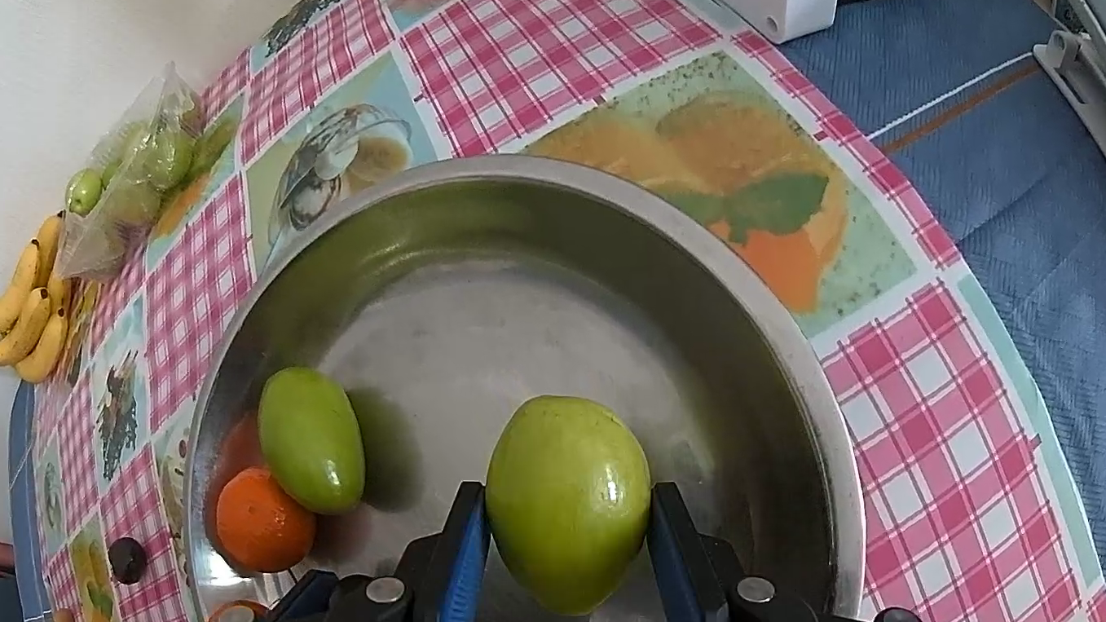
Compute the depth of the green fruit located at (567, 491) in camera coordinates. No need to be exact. about 104 millimetres
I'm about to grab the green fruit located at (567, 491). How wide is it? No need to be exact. about 38 millimetres
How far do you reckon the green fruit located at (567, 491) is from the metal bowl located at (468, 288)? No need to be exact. about 92 millimetres
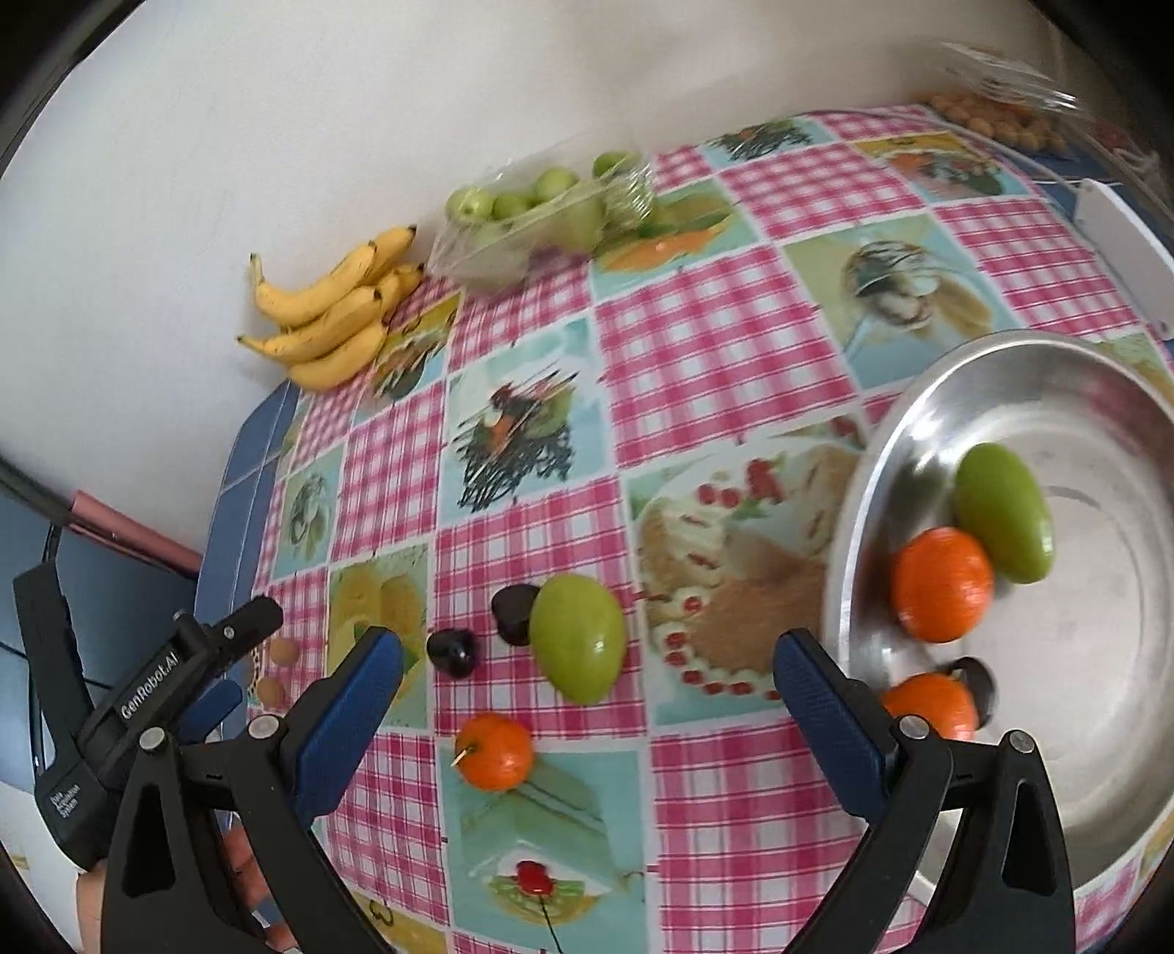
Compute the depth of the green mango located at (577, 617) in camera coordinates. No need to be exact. about 170 millimetres
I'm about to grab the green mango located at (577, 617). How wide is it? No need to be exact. about 40 millimetres
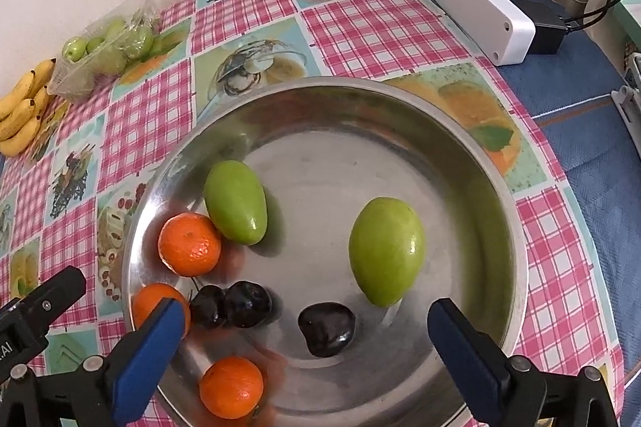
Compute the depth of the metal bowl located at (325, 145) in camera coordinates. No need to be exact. about 197 millimetres
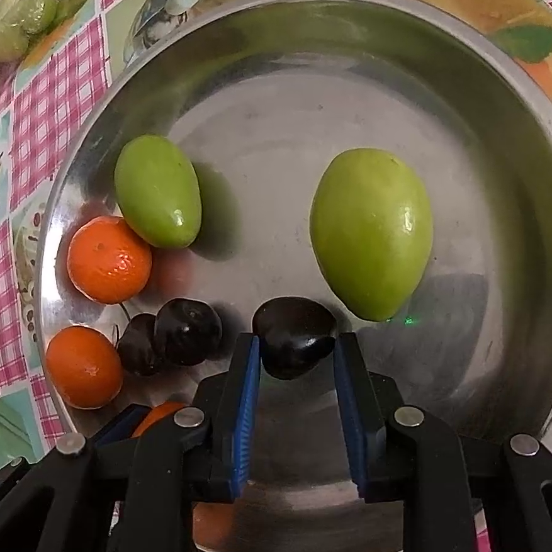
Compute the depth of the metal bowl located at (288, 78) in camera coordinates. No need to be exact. about 165 millimetres
